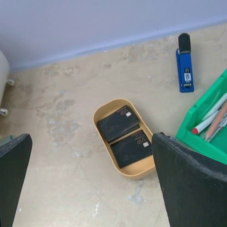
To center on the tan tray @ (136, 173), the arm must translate right.
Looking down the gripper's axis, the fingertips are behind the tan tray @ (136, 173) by 10 centimeters.
